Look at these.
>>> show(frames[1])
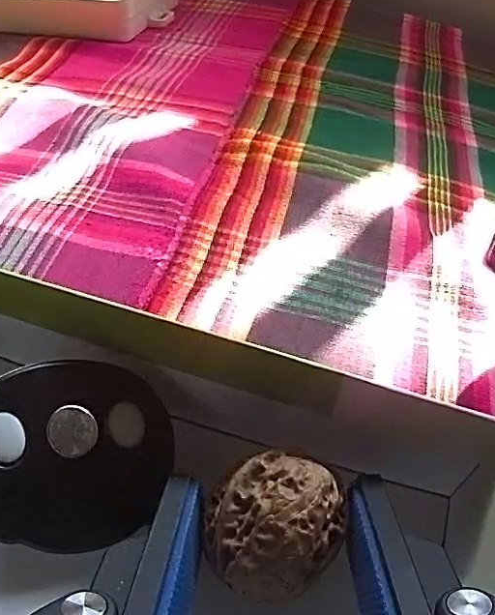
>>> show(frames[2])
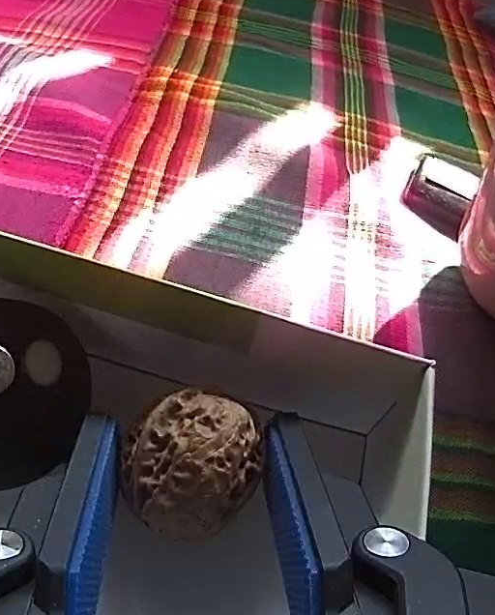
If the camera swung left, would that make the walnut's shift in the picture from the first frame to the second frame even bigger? No
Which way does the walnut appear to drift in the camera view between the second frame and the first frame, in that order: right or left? Right
